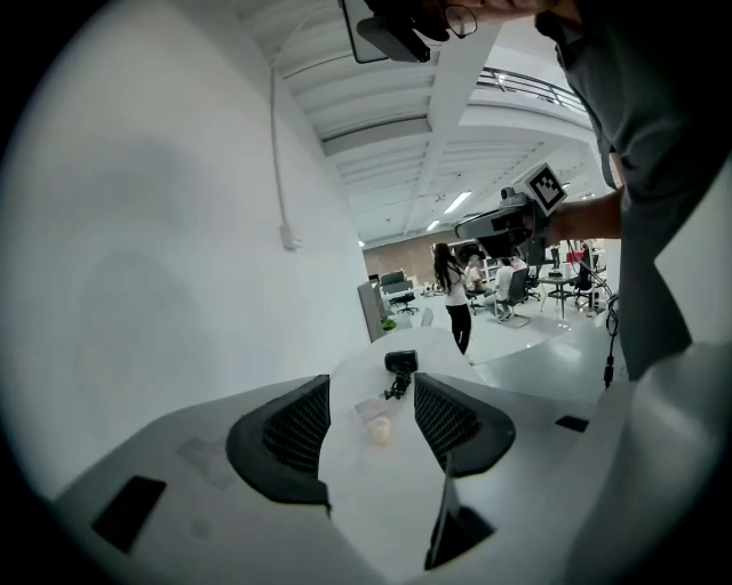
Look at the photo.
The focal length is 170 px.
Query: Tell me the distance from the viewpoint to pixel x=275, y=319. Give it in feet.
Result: 1.6 feet.
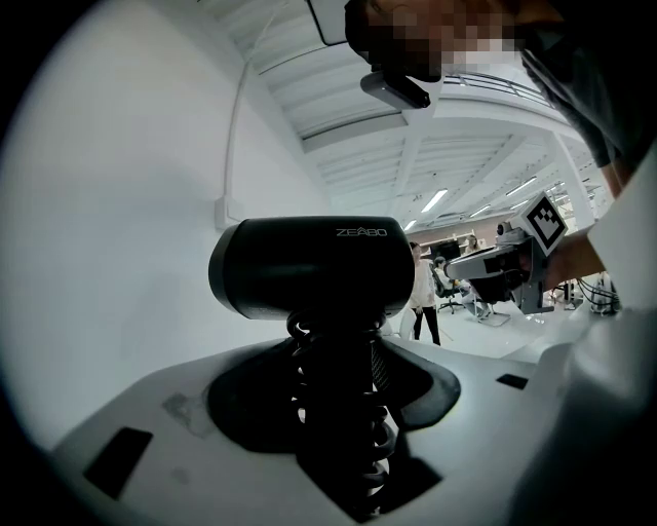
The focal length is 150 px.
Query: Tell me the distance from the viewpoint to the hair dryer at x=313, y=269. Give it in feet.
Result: 0.3 feet.
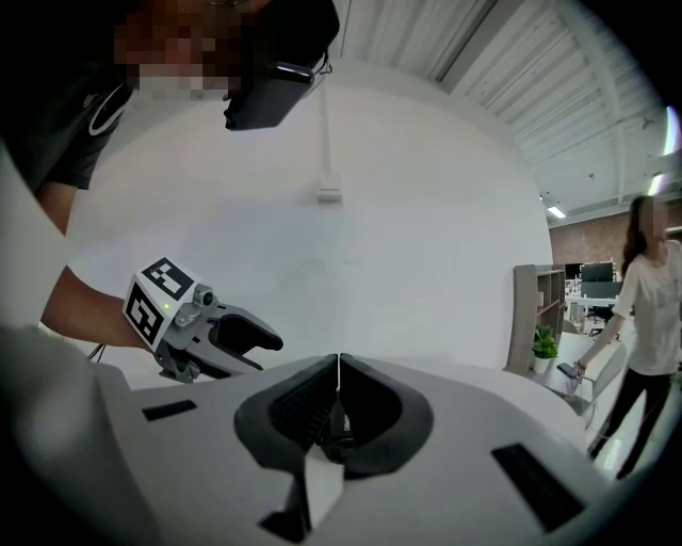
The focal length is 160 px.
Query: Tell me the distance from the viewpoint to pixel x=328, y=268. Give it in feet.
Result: 1.8 feet.
